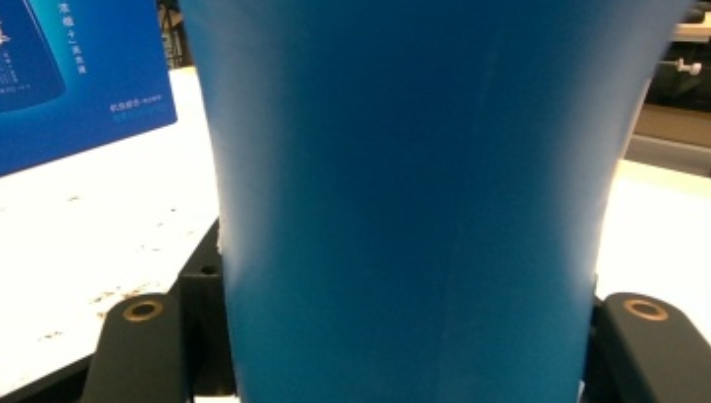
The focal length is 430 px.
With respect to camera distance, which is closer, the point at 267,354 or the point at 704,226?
the point at 267,354

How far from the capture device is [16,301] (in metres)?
0.189

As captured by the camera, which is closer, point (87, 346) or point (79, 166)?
point (87, 346)

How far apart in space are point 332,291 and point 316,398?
18mm

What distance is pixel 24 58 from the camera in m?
0.293

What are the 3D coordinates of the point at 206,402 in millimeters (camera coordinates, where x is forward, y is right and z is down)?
(142, -51, 69)

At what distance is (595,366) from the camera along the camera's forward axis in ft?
0.245

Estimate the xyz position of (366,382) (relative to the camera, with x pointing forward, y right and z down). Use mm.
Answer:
(57, 1, 24)

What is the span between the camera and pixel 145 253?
221 mm

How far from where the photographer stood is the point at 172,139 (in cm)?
36.9

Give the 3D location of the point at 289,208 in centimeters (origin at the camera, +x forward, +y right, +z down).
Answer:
(5.1, -0.8, 0.1)

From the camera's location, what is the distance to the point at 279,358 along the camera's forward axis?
0.061 metres

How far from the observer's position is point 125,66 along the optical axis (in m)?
0.349

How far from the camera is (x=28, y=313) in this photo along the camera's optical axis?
182 millimetres

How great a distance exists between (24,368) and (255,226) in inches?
6.53

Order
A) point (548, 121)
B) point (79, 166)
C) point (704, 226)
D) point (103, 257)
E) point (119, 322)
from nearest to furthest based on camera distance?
point (548, 121), point (119, 322), point (103, 257), point (704, 226), point (79, 166)

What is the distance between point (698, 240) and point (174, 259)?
0.890ft

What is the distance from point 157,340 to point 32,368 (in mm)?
139

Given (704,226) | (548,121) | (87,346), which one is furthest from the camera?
(704,226)

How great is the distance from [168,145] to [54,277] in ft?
0.575

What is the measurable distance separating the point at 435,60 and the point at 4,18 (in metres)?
0.360

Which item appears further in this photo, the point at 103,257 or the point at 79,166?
the point at 79,166

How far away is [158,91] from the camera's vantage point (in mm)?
380
